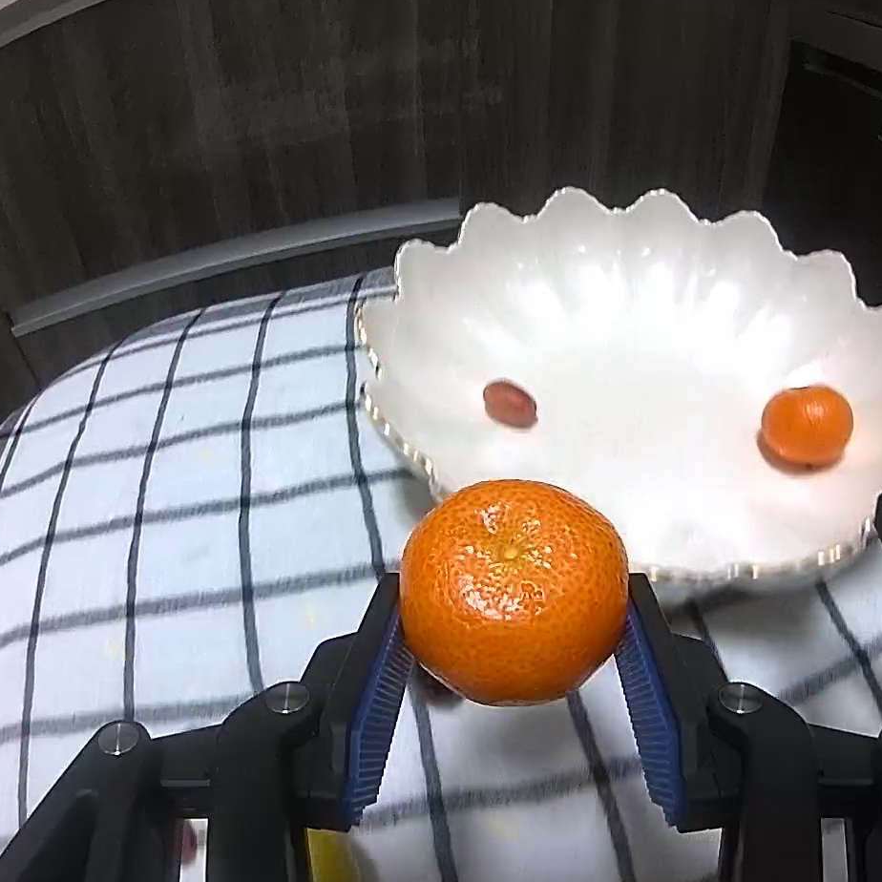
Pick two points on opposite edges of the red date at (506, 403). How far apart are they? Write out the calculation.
True size ≈ 3.0 cm
Edge pixels: (483, 392), (537, 419)
Apparent size = √((537 - 483)² + (419 - 392)²) = 60 px
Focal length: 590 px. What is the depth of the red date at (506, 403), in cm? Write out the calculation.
Depth = focal length × true size / apparent size = 590 × 3.0 / 60 = 29.5 cm
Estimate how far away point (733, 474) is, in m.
0.274
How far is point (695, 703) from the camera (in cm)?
7.9
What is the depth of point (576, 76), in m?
0.562
